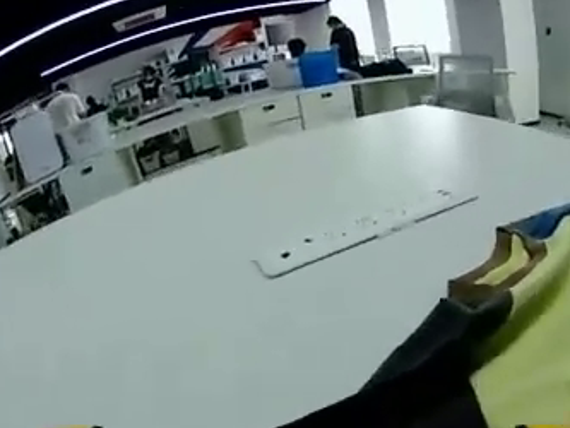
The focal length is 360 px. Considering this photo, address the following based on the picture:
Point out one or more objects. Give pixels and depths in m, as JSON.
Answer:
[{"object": "white table", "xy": [172, 305], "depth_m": 0.350}, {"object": "long white strip", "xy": [367, 231], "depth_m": 0.401}]

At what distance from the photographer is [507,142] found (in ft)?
2.10

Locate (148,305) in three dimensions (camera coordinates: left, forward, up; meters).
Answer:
(0.148, 0.360, -0.093)

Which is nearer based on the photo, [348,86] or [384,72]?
[348,86]

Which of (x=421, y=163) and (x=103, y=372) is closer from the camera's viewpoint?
(x=103, y=372)

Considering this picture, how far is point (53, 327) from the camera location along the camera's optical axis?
36.0 centimetres

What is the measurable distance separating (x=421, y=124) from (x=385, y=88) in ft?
7.27

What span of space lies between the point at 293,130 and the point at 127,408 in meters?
2.20

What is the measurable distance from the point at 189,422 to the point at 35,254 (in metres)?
0.63

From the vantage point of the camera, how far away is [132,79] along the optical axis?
5.49 metres

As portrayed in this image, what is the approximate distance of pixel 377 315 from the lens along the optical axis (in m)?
0.28

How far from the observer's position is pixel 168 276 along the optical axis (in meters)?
0.41

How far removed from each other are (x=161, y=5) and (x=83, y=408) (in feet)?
21.89

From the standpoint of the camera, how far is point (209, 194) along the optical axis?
0.65 m

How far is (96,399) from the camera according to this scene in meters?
0.24

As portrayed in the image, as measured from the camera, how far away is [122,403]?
23.8cm

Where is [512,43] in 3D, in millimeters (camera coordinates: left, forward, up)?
(-2544, 3271, 2132)

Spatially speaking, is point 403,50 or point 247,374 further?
point 403,50
